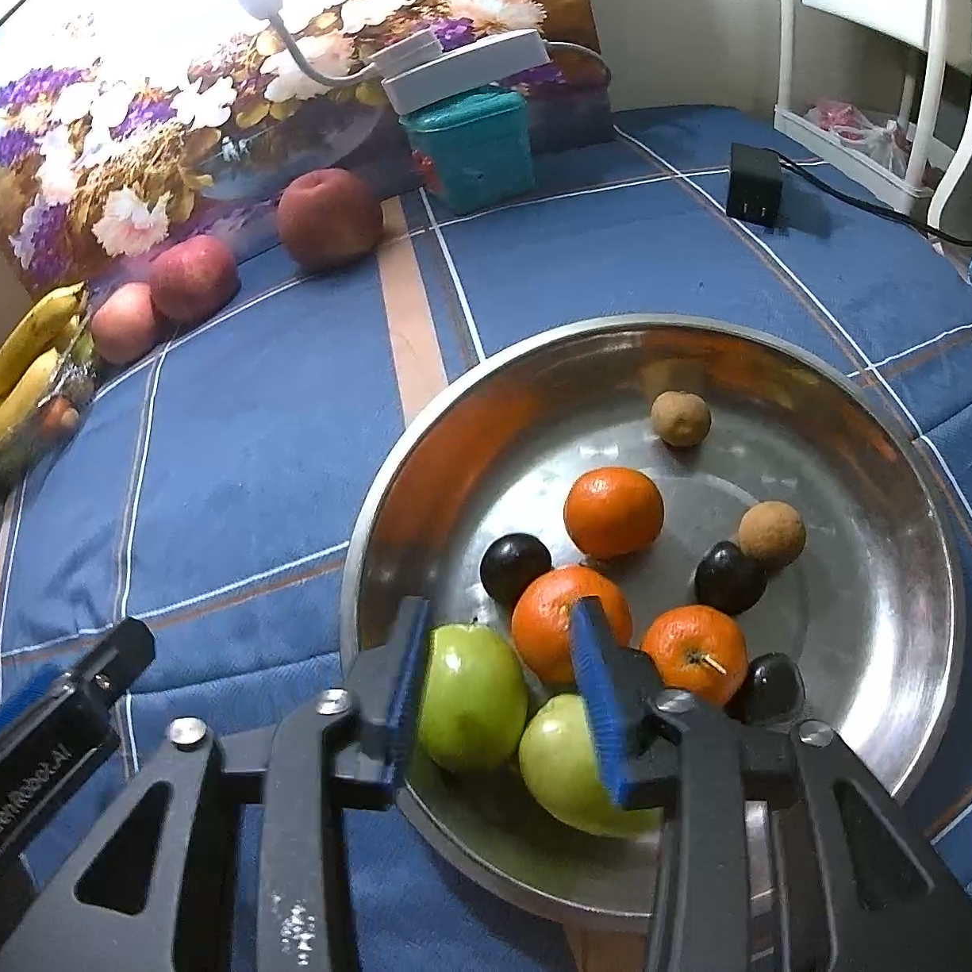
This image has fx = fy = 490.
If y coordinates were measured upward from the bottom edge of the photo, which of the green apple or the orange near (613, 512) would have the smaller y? the green apple
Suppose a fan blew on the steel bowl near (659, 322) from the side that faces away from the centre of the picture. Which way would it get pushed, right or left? left
